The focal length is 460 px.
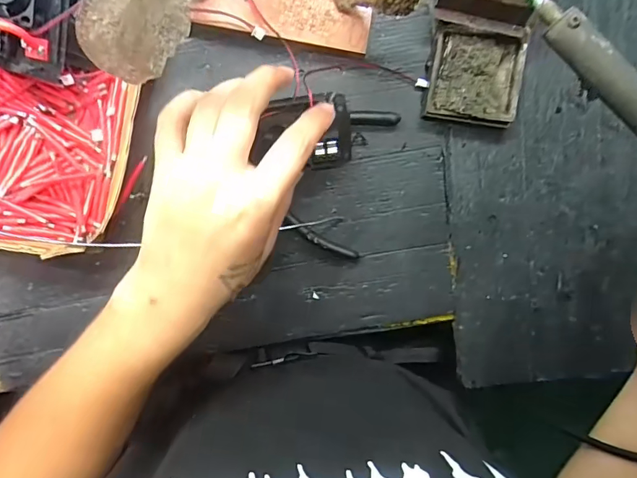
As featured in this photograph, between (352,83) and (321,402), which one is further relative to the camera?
(352,83)

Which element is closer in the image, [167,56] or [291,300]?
[167,56]

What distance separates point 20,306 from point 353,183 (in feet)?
0.995

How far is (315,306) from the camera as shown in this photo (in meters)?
0.402

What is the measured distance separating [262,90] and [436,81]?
6.64 inches

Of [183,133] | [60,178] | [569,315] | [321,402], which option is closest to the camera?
[183,133]

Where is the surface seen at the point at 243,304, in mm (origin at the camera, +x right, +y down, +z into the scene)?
(-65, 57, 396)

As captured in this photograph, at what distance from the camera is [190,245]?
0.268m

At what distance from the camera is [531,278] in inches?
15.83

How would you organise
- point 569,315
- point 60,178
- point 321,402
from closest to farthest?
point 321,402
point 60,178
point 569,315

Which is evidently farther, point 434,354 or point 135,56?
point 434,354

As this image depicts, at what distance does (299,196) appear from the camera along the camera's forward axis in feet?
1.271

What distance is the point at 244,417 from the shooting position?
30.1cm

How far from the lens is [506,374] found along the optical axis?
414mm

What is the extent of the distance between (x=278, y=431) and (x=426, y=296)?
0.182m

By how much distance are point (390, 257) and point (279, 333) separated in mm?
118

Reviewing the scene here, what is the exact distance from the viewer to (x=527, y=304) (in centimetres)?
40.4

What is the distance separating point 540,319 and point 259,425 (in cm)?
26.7

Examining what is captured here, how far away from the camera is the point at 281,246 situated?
39.1cm

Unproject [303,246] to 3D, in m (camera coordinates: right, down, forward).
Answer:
(-0.013, 0.006, 0.392)

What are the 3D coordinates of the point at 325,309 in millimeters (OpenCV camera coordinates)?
(7, 63, 402)

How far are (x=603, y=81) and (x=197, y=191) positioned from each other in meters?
0.228

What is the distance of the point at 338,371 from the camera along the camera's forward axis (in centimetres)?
36.8
